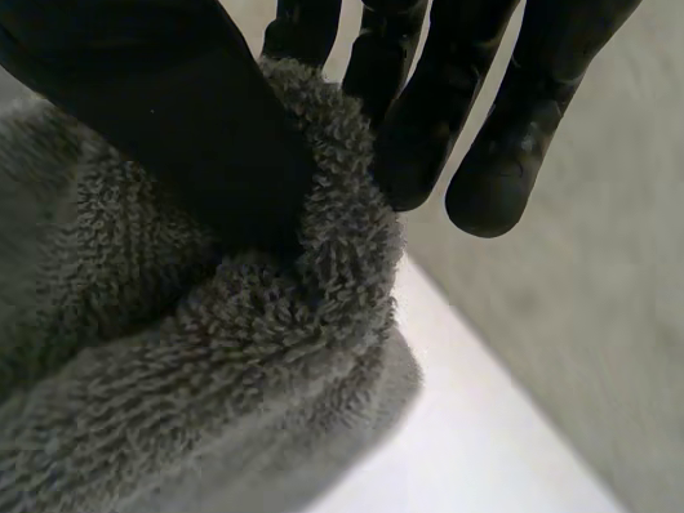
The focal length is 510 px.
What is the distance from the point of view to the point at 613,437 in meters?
0.575

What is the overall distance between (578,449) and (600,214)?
26.4cm

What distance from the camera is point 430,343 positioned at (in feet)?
1.649

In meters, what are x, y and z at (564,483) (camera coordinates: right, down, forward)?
(0.209, 0.214, 0.491)

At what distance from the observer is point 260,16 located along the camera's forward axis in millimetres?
769

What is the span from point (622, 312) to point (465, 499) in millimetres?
323

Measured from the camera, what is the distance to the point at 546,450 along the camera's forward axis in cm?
51.7

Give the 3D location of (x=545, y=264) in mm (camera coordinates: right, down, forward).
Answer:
(236, 9, 601)

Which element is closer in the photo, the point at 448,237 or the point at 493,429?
the point at 493,429

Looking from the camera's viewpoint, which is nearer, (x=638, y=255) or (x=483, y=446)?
(x=483, y=446)

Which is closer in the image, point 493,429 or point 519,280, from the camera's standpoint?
point 493,429

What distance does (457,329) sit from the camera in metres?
0.589

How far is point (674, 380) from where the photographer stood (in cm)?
54.9

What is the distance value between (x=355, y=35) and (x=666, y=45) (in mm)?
374

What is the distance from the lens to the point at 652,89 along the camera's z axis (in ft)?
1.802

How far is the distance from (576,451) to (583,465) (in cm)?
1.7

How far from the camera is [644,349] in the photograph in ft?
1.836
